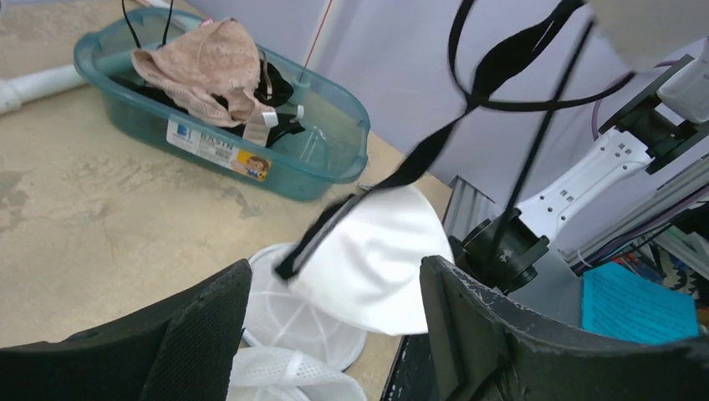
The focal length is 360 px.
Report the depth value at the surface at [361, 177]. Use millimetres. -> about 616 mm
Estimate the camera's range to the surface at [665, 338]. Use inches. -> about 25.4 in
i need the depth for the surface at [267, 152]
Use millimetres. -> about 419 mm
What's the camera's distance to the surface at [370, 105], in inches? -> about 29.2 in
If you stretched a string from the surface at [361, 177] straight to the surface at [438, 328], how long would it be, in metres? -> about 0.498 m
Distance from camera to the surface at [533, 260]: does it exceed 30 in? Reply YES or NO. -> NO
